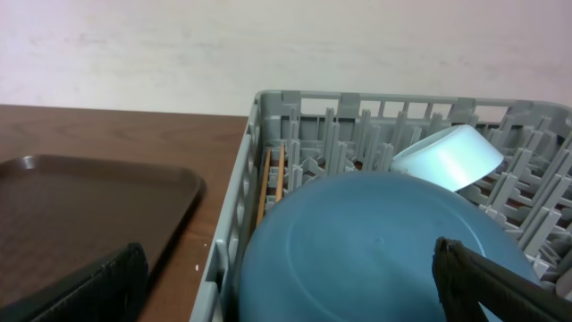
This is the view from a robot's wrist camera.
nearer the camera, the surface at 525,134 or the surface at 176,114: the surface at 525,134
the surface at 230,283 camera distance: 19.4 cm
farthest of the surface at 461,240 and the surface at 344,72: the surface at 344,72
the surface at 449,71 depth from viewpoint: 54.3 cm
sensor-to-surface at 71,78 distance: 60.2 cm
